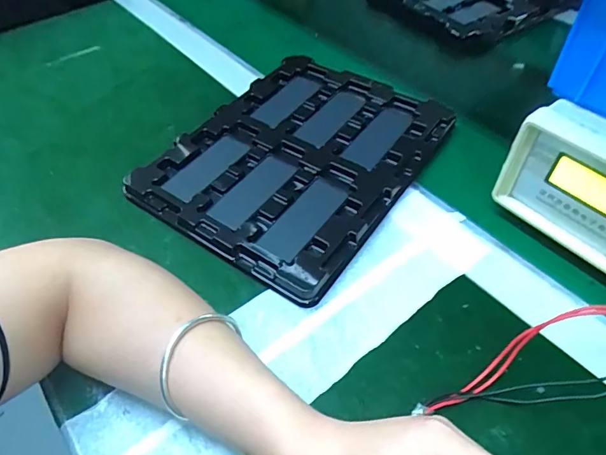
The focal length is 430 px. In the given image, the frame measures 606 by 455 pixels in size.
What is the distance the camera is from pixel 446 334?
322mm

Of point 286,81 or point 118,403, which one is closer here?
point 118,403

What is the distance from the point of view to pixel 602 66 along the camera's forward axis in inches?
11.92

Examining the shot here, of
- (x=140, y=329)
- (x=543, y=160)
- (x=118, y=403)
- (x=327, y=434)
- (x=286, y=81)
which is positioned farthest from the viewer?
(x=286, y=81)

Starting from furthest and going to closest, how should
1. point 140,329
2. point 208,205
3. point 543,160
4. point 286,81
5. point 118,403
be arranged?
point 286,81 → point 208,205 → point 543,160 → point 118,403 → point 140,329

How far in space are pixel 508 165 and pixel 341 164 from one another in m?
0.146

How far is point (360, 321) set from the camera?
32.8cm

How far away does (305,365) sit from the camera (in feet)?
1.015

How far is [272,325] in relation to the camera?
0.333 m

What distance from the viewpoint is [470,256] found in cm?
36.5

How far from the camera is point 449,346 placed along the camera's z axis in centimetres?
31.7

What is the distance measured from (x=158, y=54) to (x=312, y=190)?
1.278 ft

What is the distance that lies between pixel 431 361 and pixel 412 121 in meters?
0.261

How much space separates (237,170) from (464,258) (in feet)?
0.734

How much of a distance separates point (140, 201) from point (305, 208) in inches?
6.08

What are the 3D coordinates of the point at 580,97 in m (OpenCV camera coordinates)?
(0.207, -0.097, 0.323)

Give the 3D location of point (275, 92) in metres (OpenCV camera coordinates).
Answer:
(-0.032, -0.159, 0.512)

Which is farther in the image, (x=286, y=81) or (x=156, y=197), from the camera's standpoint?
(x=286, y=81)

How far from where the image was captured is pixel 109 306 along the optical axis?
26.4 centimetres

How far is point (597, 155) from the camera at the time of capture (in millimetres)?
312

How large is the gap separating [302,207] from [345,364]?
0.145 metres

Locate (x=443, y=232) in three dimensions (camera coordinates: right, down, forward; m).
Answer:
(0.123, 0.005, 0.379)

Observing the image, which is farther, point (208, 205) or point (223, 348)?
point (208, 205)
